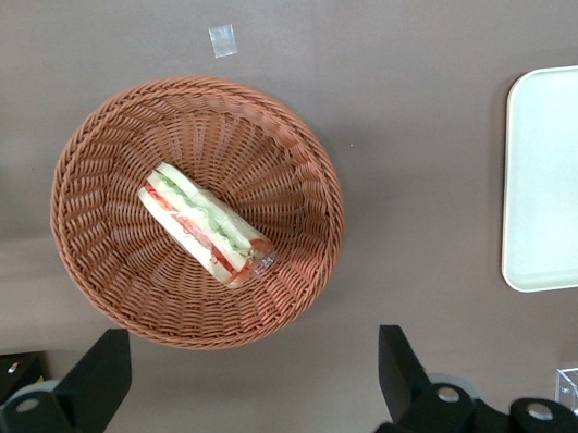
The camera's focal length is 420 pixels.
Does the left side of the frame lie nearer to the basket at (107, 238) than the right side does?
A. no B. yes
Answer: B.
If the basket at (107, 238) were pushed a little toward the right edge of the frame, would it get farther from the centre?
A. yes B. no
Answer: B.
